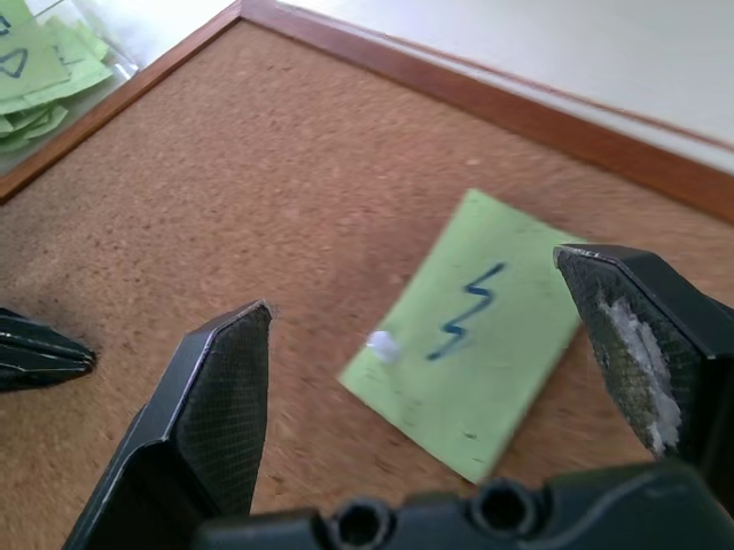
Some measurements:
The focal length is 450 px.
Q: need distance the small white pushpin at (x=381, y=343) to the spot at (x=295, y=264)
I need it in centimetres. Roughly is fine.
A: approximately 5 cm
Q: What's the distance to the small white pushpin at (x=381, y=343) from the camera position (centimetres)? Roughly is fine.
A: approximately 15 cm
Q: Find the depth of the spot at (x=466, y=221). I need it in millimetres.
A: approximately 171 mm
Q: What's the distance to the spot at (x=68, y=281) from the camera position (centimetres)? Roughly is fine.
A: approximately 20 cm
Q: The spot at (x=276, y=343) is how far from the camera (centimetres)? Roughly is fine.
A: approximately 16 cm
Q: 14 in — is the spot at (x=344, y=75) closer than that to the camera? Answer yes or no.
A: yes
